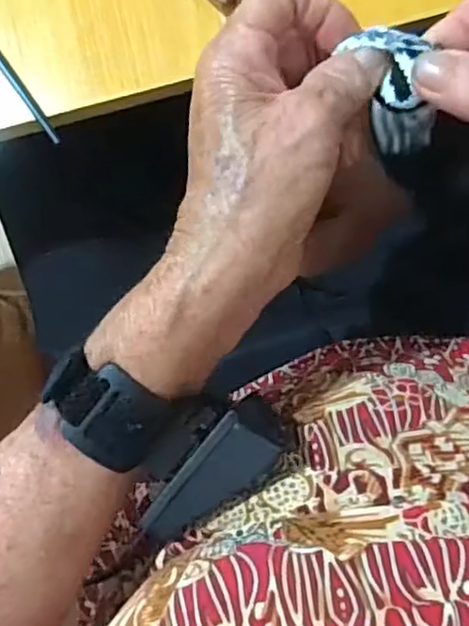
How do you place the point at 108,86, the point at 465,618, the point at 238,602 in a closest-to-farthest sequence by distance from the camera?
the point at 465,618 → the point at 238,602 → the point at 108,86

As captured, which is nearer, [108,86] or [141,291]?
[141,291]

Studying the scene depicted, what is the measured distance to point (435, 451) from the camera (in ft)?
0.872

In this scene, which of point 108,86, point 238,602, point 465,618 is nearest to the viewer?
point 465,618

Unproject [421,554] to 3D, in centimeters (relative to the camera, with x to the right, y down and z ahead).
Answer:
(6.5, 8.3, 22.4)

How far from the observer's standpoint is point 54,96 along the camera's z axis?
0.331 m

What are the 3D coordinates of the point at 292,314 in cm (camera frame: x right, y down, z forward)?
(3.7, 0.1, 40.9)

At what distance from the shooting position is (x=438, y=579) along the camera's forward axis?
0.708 feet

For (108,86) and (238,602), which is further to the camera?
(108,86)

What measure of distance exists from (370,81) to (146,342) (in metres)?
0.133

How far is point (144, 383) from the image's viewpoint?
23.6 cm

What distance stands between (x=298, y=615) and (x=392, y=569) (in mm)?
37

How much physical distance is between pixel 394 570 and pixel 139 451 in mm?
103

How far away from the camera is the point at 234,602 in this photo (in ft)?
0.717

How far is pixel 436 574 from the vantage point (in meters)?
0.217

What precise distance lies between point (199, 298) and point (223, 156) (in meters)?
0.050

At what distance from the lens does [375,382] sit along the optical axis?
0.962 feet

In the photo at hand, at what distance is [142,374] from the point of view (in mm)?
235

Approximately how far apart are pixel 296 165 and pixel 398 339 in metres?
0.148

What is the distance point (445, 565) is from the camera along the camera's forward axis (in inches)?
8.64

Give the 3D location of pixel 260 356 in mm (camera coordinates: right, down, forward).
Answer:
(15, 25, 369)

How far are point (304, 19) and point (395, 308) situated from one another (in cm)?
19.1
